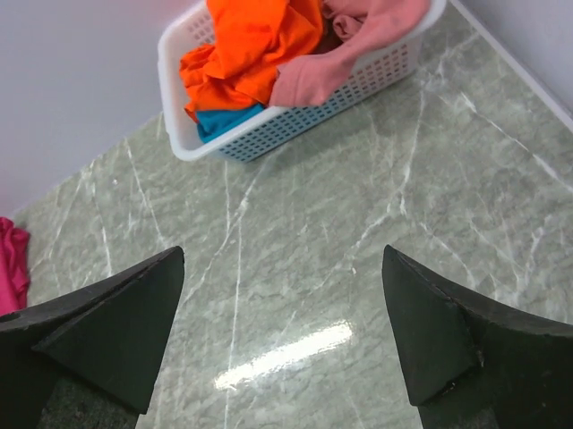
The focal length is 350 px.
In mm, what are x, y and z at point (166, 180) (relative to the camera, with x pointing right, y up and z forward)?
(-209, 53, 578)

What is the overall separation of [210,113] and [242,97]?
0.048 metres

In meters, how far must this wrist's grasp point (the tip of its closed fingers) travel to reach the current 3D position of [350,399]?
0.277

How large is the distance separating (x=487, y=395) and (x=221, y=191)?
47.9 cm

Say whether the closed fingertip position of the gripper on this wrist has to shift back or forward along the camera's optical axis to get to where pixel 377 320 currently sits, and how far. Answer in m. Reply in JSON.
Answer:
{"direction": "forward", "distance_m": 0.220}

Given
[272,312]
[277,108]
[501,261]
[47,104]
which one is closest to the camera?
[501,261]

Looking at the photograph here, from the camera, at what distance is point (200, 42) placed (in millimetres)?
542

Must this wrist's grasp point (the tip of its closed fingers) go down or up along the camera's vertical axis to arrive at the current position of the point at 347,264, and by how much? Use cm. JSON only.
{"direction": "down", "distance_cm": 4.0}

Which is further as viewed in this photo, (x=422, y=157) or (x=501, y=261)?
(x=422, y=157)

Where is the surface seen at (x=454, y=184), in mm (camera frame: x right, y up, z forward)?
(174, 31, 379)

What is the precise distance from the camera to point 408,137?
0.419 m

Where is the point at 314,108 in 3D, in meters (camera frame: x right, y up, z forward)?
(0.026, 0.129, 0.434)

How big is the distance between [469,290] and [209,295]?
0.418 metres

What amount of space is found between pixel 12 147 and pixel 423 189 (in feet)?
2.256

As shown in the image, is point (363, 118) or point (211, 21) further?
point (211, 21)

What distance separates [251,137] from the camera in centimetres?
43.5

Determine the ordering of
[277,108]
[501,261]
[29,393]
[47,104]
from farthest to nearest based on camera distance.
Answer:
[47,104], [277,108], [501,261], [29,393]

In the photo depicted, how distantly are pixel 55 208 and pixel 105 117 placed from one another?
0.725 ft

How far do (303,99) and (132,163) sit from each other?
409mm

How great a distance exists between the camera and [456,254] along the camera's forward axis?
35.7 centimetres

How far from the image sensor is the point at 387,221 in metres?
0.399

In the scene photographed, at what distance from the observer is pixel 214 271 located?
0.478 metres

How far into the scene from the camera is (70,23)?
481mm

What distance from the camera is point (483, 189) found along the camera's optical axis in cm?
36.5

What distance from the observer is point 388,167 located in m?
0.418

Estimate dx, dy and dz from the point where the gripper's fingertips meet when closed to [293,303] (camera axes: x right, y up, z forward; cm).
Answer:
(0.5, -8.9, 26.6)
